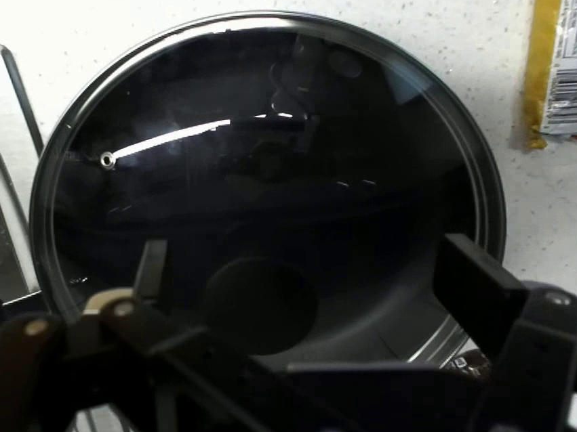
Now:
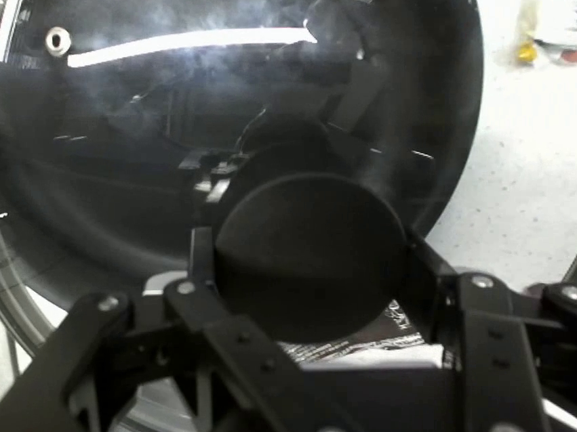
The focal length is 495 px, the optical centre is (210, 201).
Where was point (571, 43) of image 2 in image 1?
[575, 131]
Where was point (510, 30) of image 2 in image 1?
[518, 120]
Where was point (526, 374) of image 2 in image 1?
on the gripper
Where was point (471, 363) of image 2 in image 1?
on the gripper
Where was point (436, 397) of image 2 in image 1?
on the gripper
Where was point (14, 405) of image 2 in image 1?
on the gripper
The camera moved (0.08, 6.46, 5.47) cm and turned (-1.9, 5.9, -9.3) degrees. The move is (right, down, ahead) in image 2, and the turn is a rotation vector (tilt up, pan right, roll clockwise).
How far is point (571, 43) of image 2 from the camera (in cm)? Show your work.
In image 1: (575, 131)
Lens distortion: small
Without the rotation = (575, 131) rotated by (1.9, -5.9, 9.3) degrees = (510, 172)
Parallax in y = 172 - 43 = 129 px
Pixels from centre = 172 - 201 = -29 px
Depth = (focal length * move down - pixels from centre * move ahead) / parallax = (495 * 6.46 - (-29) * 5.47) / 129 = (3197.7 - (-158.63)) / 129 = 3356.33 / 129 = 26.0 cm
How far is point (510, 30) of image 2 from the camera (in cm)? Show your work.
In image 1: (518, 120)
Lens distortion: small
Without the rotation = (518, 120) rotated by (1.9, -5.9, 9.3) degrees = (462, 153)
Parallax in y = 153 - 30 = 123 px
Pixels from centre = 153 - 201 = -48 px
Depth = (focal length * move down - pixels from centre * move ahead) / parallax = (495 * 6.46 - (-48) * 5.47) / 123 = (3197.7 - (-262.56)) / 123 = 3460.26 / 123 = 28.1 cm
